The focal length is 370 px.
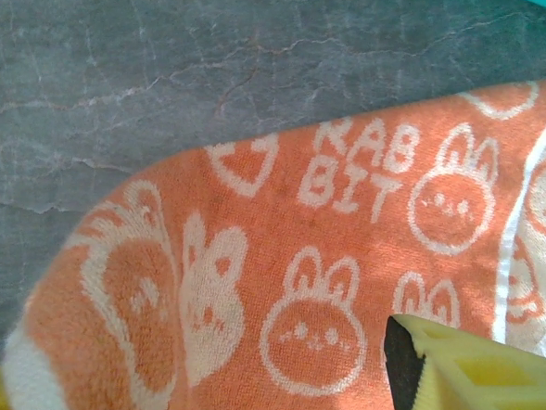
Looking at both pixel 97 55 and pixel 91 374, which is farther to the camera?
pixel 97 55

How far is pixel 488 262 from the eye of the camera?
0.646ft

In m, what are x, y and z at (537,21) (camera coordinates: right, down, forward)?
(0.152, -0.105, 0.209)

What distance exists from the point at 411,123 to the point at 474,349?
125mm

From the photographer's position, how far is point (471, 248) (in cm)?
19.4

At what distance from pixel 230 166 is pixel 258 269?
48mm

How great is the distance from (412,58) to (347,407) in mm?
174

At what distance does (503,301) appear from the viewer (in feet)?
0.64

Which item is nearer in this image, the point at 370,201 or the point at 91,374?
the point at 91,374

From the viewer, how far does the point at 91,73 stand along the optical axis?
15.0cm

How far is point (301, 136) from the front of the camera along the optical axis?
0.17 metres

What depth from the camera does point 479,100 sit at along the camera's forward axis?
184 millimetres

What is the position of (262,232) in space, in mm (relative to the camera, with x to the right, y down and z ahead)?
(-5, 12, 165)

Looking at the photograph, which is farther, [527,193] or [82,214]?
[527,193]

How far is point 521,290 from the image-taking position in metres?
0.21

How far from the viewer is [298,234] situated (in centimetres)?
17.0

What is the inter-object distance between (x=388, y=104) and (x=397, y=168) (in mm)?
34
